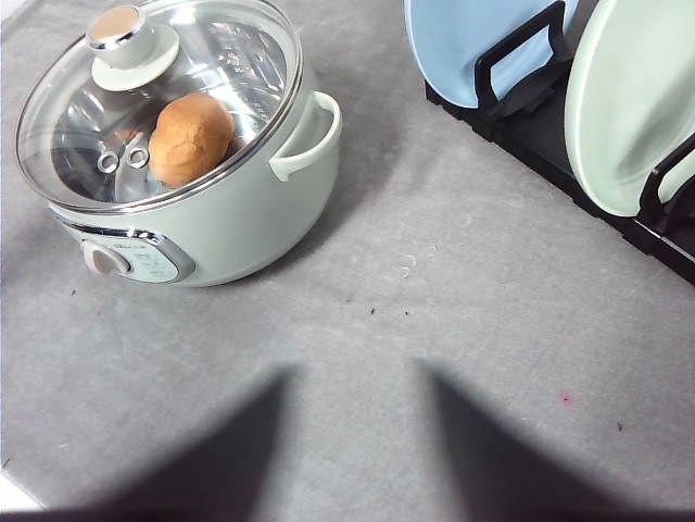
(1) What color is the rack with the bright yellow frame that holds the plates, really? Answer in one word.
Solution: Black
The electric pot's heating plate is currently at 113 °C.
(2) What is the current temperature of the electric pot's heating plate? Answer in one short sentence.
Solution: The heating plate is at 113 °C.
(3) Quick one: depth of the spot at pixel x=218, y=335?
Solution: Around 17.0 inches.
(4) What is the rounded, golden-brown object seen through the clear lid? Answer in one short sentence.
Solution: It looks like a bread roll.
(5) I'd like the distance from the camera to the green plate seen at x=634, y=103.
Solution: Around 14.6 inches.
(6) From the camera, how far is the spot at pixel x=105, y=492?
Solution: Around 15.2 inches.
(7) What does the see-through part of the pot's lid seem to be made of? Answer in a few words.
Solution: Clear glass
(8) how far apart the green plate seen at x=634, y=103 and the spot at pixel x=103, y=40
Solution: Around 15.3 inches.
